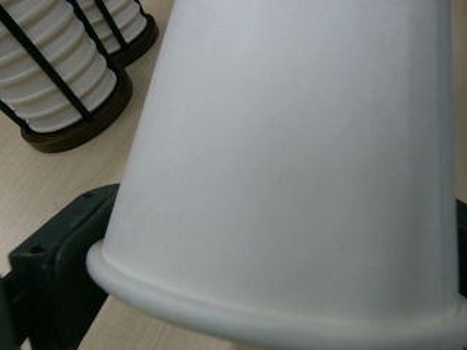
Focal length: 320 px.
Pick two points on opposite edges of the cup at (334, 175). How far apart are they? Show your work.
Physical size ≈ 7.1 cm
Opposite edges: (124, 175), (454, 175)
Apparent size = 454 - 124 = 330 px
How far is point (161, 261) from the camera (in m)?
0.060
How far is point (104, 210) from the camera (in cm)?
8.2
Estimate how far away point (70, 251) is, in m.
0.069
